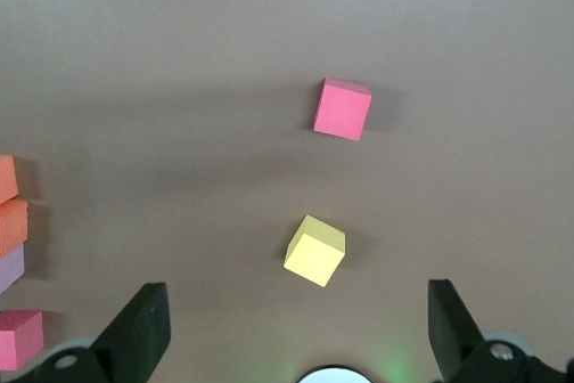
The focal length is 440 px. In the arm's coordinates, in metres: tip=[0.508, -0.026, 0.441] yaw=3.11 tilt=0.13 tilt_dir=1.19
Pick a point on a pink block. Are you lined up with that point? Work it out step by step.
Pink block: at (344, 103)
Where the gripper would land: (329, 101)
Error right in the picture ~ 0.018 m
Error up in the picture ~ -0.001 m
Picture right, in the arm's axes = (cos(yaw), sin(yaw)) = (cos(3.11), sin(3.11)) = (-1.000, 0.032)
Picture up, in the arm's axes = (-sin(yaw), cos(yaw)) = (-0.032, -1.000)
Move = error right * picture right + error up * picture up = 0.018 * (-1.000, 0.032) + (-0.001) * (-0.032, -1.000) = (-0.018, 0.002) m
New position = tip + move = (0.508, -0.026) + (-0.018, 0.002) = (0.490, -0.024) m
Length of the move = sqrt((-0.018)**2 + 0.002**2) = 0.018 m
Lined up (within 0.02 m)? 0.018 < 0.02, so yes
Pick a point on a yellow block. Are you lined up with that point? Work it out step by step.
Yellow block: at (317, 250)
Where the gripper would land: (329, 101)
Error right in the picture ~ -0.020 m
Error up in the picture ~ -0.201 m
Picture right, in the arm's axes = (cos(yaw), sin(yaw)) = (cos(3.11), sin(3.11)) = (-1.000, 0.032)
Picture up, in the arm's axes = (-sin(yaw), cos(yaw)) = (-0.032, -1.000)
Move = error right * picture right + error up * picture up = -0.020 * (-1.000, 0.032) + (-0.201) * (-0.032, -1.000) = (0.026, 0.200) m
New position = tip + move = (0.508, -0.026) + (0.026, 0.200) = (0.534, 0.174) m
Length of the move = sqrt(0.026**2 + 0.200**2) = 0.202 m
Lined up (within 0.02 m)? 0.202 >= 0.02, so no
